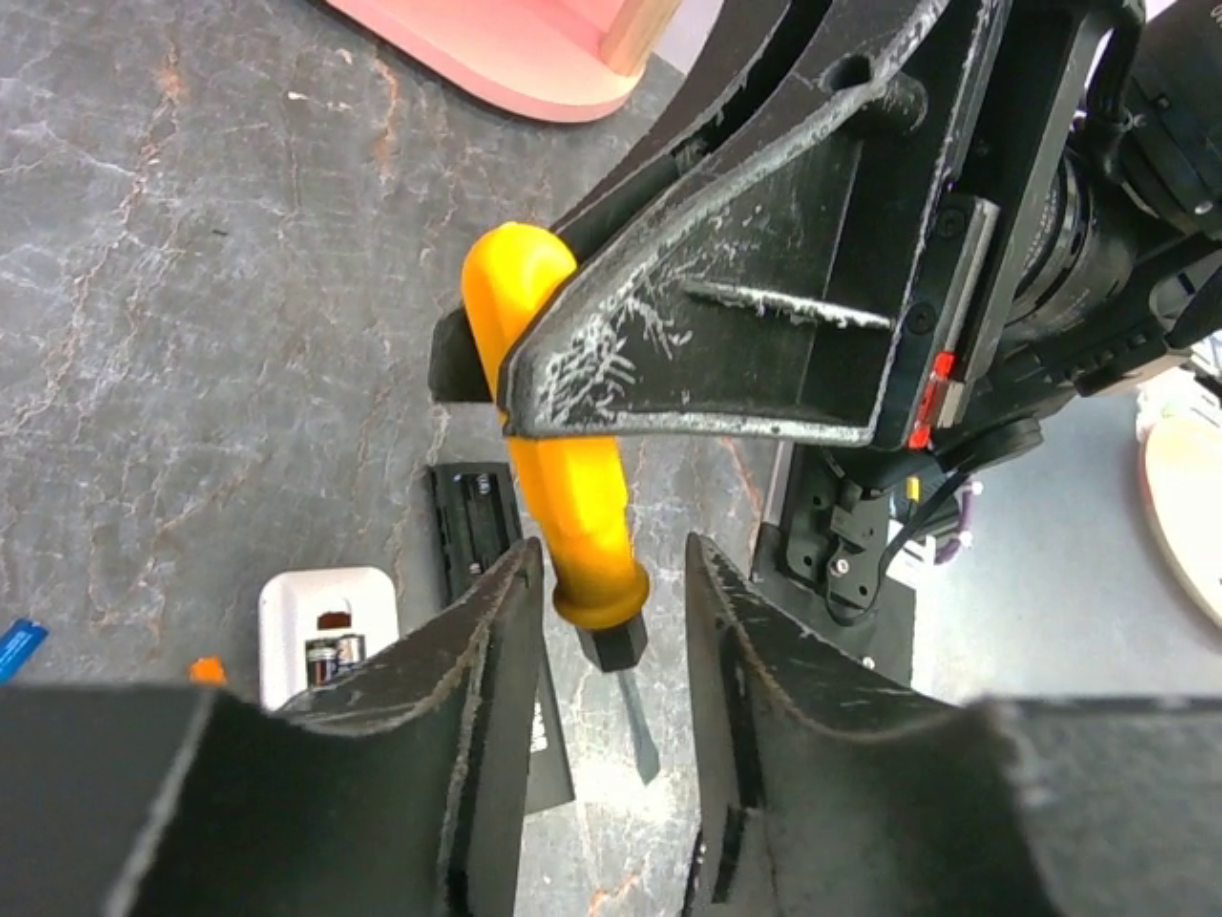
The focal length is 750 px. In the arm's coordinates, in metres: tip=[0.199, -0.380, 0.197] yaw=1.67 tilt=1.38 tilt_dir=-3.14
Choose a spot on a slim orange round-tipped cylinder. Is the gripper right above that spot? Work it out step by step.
Slim orange round-tipped cylinder: pixel (575, 488)
Spot straight below the gripper: (611, 558)
Offset right in the image ≈ -0.017 m
Offset up in the image ≈ 0.003 m
Image right, in the arm's axes = (cos(yaw), sin(yaw)) = (cos(1.67), sin(1.67)) = (-0.099, 0.995)
Image up, in the arm's axes = (-sin(yaw), cos(yaw)) = (-0.995, -0.099)
Move = offset right * image right + offset up * image up = -0.017 * (-0.099, 0.995) + 0.003 * (-0.995, -0.099) = (-0.001, -0.017) m
New position = tip + move = (0.199, -0.380) + (-0.001, -0.017) = (0.198, -0.397) m
Distance to move = sqrt((-0.001)^2 + (-0.017)^2) = 0.017 m
Lined up (within 0.02 m)? 0.017 < 0.02, so yes
